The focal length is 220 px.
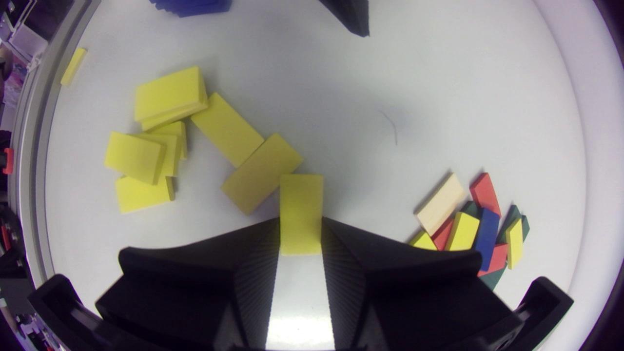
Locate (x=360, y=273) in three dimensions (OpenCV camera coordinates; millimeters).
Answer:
(15, 29, 54)

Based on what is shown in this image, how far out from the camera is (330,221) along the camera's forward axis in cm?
11.3

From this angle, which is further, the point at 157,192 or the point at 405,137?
the point at 405,137

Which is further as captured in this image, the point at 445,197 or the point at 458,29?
the point at 458,29

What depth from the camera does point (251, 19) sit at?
0.127 m

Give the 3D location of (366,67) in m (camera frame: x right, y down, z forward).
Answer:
(0.040, -0.062, 0.127)

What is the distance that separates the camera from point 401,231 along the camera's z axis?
119 mm

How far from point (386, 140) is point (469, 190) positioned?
0.245 ft

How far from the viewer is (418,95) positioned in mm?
128

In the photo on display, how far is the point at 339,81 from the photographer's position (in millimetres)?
125

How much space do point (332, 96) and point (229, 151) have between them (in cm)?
6.5

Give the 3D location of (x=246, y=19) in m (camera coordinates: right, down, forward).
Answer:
(-0.039, -0.100, 0.126)

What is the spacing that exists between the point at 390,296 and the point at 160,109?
12.4 centimetres

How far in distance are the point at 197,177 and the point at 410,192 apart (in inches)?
4.86

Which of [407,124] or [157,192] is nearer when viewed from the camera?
[157,192]

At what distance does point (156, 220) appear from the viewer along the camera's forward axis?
0.365 ft

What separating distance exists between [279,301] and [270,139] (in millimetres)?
93

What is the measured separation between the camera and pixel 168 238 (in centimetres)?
11.1

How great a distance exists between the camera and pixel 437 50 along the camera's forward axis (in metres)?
0.133

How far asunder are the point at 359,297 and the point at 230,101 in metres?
0.115

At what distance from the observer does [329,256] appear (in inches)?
3.94
